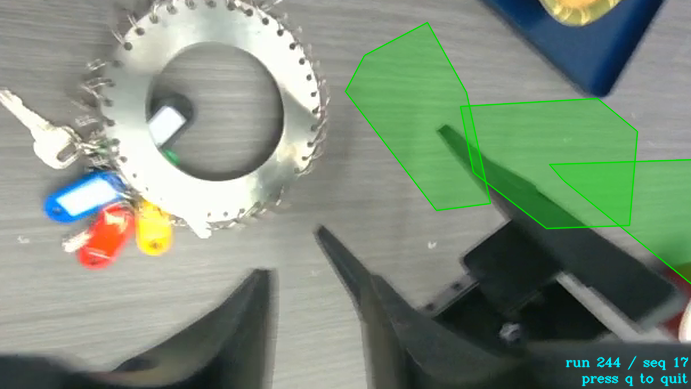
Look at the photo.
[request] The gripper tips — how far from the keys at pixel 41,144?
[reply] 21.2cm
